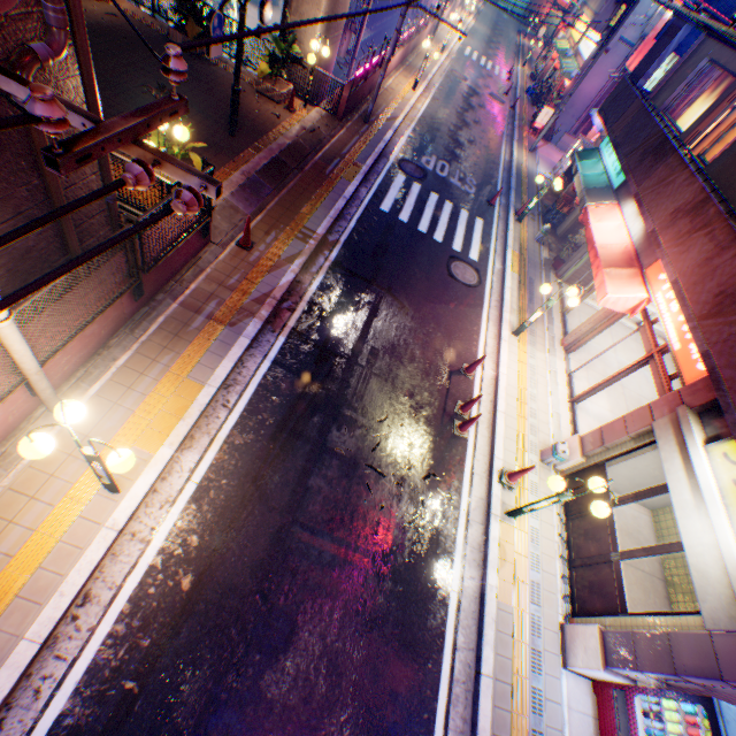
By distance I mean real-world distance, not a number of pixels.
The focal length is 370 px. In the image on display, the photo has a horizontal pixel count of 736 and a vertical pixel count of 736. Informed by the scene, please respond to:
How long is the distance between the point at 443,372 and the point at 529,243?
366 inches

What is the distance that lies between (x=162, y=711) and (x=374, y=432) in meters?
5.32

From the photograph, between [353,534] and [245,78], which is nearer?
[353,534]

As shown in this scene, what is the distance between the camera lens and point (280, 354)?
8328 mm

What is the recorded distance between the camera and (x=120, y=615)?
509 centimetres

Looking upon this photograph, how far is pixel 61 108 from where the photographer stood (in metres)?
1.60

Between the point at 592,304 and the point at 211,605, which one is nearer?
the point at 211,605

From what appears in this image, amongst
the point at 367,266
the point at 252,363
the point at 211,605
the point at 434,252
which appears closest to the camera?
the point at 211,605

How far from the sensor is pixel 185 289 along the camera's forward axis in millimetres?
8078

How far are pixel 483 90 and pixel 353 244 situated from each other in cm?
2463

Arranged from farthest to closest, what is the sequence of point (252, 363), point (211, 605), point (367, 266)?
1. point (367, 266)
2. point (252, 363)
3. point (211, 605)

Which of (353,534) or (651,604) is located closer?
(353,534)

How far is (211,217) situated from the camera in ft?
26.1

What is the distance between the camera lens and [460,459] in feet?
28.2

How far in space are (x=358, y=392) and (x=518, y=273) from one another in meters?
9.01

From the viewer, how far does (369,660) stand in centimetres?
587

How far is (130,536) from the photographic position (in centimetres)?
558

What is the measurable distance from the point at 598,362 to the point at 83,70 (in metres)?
14.7

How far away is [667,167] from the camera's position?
893 cm

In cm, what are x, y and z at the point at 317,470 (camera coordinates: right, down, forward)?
(-98, 202, 721)

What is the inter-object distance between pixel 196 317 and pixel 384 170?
10772 mm

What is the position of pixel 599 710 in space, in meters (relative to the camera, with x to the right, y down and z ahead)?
(4.02, 5.94, 6.39)

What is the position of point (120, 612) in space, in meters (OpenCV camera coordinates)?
(-3.44, 3.39, 5.11)
